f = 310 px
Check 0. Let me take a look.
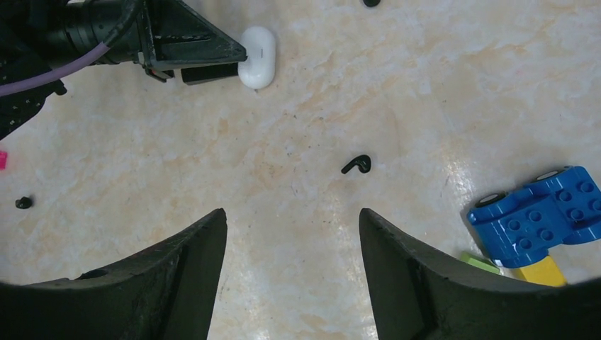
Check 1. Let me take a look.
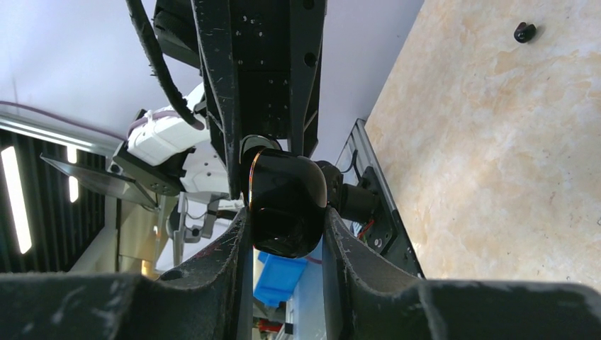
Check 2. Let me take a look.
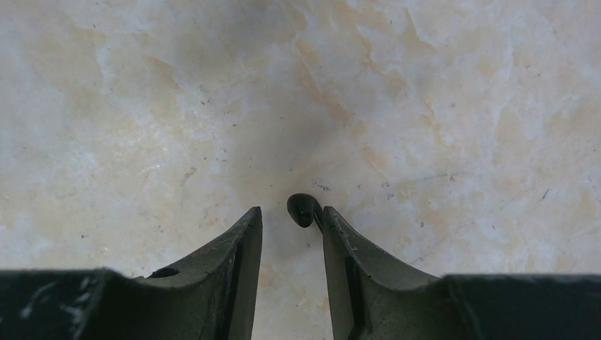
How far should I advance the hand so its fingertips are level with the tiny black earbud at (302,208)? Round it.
1cm
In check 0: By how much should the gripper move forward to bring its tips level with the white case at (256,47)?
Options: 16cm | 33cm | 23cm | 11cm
23cm
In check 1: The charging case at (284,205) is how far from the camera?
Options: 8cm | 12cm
12cm
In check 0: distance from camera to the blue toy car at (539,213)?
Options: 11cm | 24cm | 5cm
24cm
